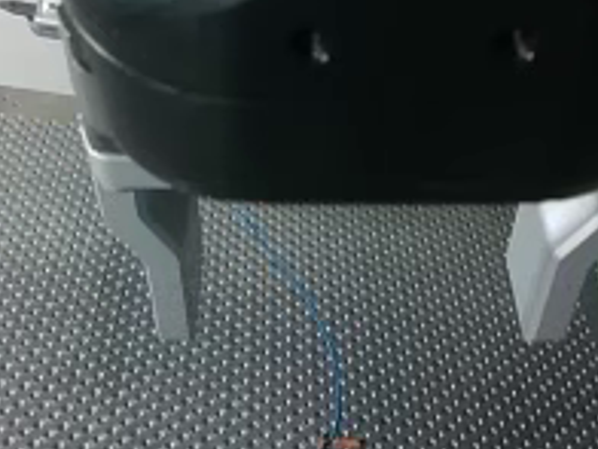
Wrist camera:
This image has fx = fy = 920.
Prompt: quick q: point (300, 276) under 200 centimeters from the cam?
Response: Yes

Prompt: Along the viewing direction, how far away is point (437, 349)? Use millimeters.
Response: 913 millimeters

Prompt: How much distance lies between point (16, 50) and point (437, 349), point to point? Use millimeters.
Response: 1050 millimeters

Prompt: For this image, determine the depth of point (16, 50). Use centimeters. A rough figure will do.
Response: 164 centimeters

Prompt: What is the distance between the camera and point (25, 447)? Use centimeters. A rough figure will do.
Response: 75 centimeters

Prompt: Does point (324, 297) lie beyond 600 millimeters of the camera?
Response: Yes

